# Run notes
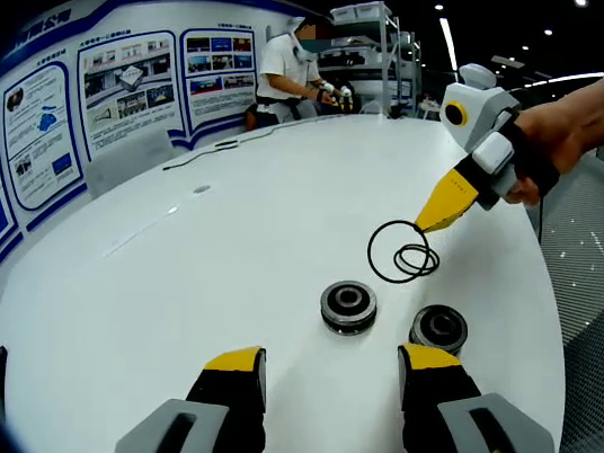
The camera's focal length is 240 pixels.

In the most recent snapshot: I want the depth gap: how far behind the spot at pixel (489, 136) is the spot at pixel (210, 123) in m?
2.074
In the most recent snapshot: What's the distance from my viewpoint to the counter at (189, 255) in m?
0.274
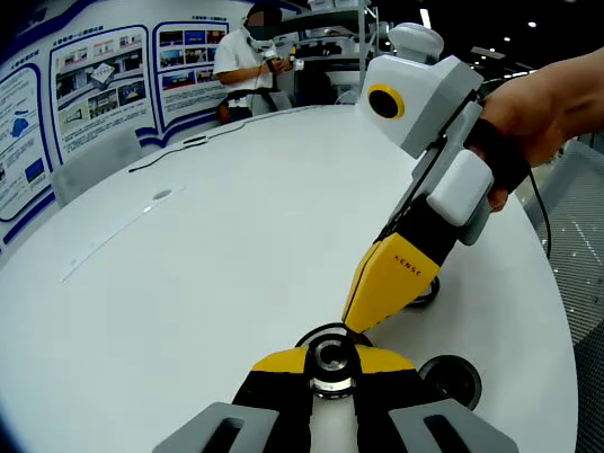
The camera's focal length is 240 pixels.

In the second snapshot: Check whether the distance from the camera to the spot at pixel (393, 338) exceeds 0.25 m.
No.
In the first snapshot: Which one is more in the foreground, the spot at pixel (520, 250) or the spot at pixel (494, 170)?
spot at pixel (494, 170)
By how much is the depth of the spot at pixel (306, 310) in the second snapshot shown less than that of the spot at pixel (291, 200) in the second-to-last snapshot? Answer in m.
0.207
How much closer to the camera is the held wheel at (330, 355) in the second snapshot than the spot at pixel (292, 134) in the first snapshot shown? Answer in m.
0.842
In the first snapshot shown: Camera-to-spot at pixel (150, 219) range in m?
0.389
